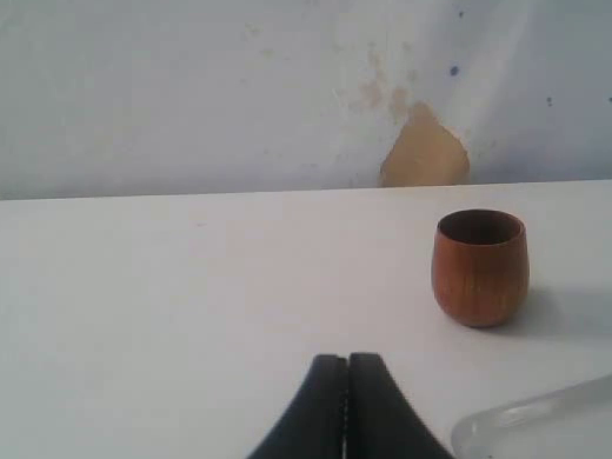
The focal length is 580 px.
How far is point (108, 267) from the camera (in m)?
0.576
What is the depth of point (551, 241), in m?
0.558
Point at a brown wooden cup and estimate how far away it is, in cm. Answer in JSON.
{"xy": [481, 266], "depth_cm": 41.4}
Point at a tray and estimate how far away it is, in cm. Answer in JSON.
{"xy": [604, 458], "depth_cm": 34.1}
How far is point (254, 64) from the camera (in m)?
0.646
